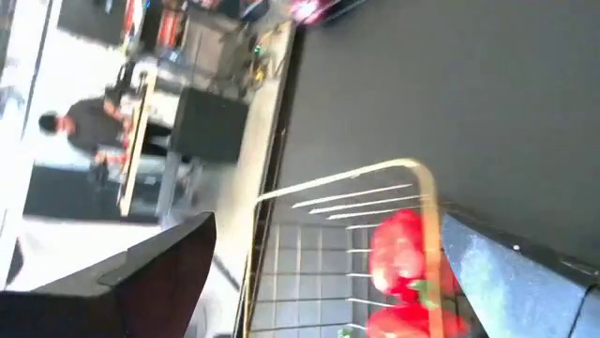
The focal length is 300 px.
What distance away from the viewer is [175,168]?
9.392 feet

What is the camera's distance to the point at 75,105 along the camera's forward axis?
283.1cm

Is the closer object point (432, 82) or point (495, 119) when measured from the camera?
point (495, 119)

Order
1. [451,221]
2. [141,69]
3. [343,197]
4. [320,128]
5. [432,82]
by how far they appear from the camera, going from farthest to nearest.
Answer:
[141,69] → [320,128] → [343,197] → [432,82] → [451,221]

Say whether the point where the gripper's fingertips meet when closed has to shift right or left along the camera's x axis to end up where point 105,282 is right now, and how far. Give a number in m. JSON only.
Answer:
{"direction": "left", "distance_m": 0.049}

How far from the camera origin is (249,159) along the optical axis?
2727mm

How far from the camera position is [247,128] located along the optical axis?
2869mm

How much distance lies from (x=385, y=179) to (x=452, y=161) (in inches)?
3.19

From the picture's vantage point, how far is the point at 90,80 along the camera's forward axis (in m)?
2.831

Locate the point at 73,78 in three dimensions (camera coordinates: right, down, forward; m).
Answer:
(-2.118, -0.863, 2.775)

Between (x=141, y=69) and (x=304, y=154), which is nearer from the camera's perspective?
(x=304, y=154)

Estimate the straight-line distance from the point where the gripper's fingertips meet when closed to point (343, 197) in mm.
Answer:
302

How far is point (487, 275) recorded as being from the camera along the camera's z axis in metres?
0.084

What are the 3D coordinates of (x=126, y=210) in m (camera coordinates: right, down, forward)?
(-1.559, 0.343, 2.663)

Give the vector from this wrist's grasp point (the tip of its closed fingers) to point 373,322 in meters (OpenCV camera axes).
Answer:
(0.050, 0.108, 0.145)

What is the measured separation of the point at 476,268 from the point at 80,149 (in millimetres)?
3575

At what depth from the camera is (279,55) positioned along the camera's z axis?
102.01 inches

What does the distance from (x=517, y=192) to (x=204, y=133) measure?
2675 mm

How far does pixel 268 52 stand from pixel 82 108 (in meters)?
1.857

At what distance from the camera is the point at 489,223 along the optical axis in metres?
0.256

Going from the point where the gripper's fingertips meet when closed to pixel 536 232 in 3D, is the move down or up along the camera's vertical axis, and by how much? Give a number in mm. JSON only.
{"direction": "down", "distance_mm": 27}

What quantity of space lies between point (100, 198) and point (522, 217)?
3587 millimetres

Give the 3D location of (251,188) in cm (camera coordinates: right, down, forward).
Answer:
(-43.5, 14.0, 260.3)

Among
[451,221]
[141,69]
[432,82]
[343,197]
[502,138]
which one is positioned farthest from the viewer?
[141,69]

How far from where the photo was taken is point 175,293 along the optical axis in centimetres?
7.9

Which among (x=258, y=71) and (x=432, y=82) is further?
(x=258, y=71)

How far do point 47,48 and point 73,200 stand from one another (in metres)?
1.400
